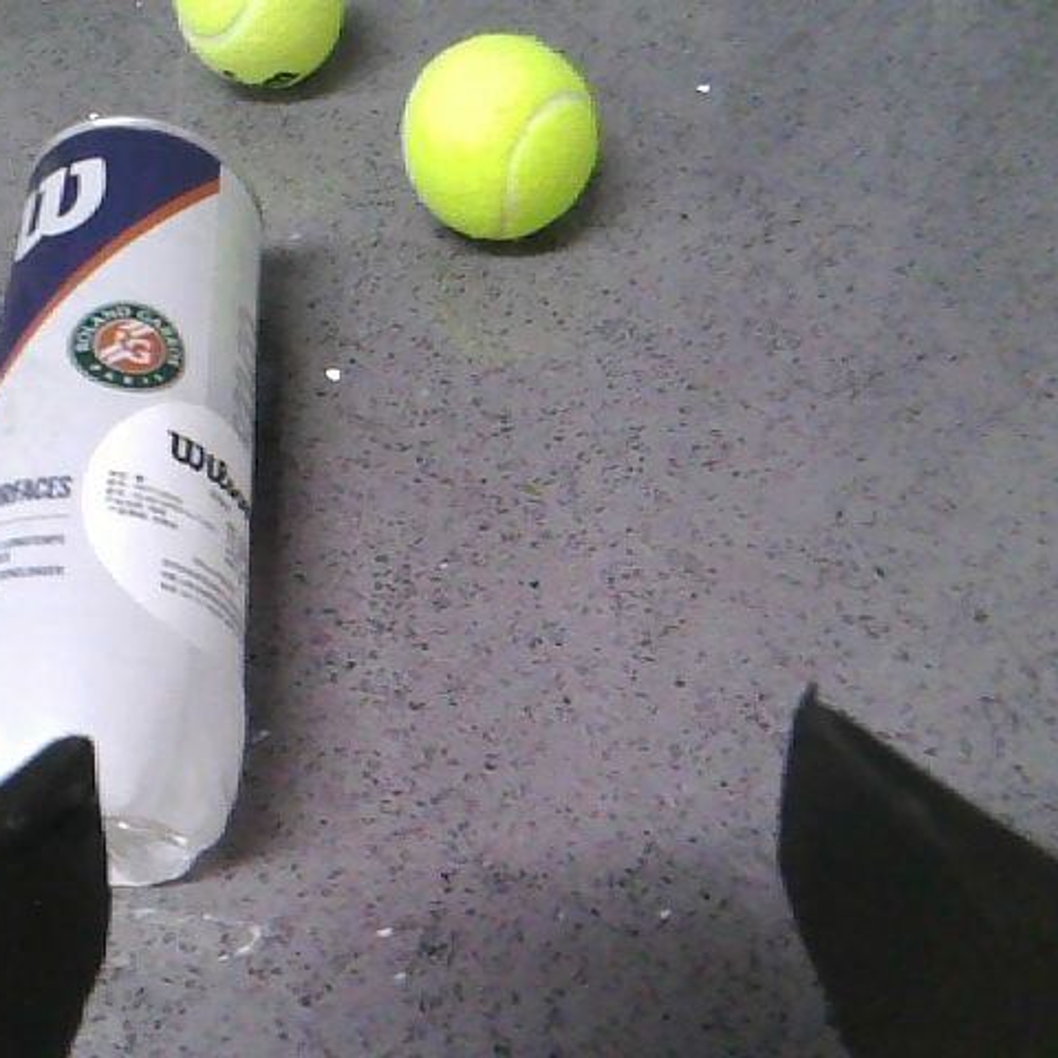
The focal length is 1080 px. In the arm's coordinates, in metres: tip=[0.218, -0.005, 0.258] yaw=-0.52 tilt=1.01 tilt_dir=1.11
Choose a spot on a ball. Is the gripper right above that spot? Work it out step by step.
Ball: at (501, 133)
Where the gripper would land: below the image
Gap right in the image ≈ 0.013 m
Gap up in the image ≈ 0.259 m
Image right, in the arm's axes = (cos(yaw), sin(yaw)) = (cos(-0.52), sin(-0.52)) = (0.868, -0.497)
Image up, in the arm's axes = (-sin(yaw), cos(yaw)) = (0.497, 0.868)
Move = gap right · image right + gap up · image up = 0.013 · (0.868, -0.497) + 0.259 · (0.497, 0.868) = (0.140, 0.218) m
Target = tip + move = (0.218, -0.005) + (0.140, 0.218) = (0.358, 0.213) m
Distance to move = √(0.140² + 0.218²) = 0.259 m
Lined up (within 0.02 m)? 0.259 ≥ 0.02, so no
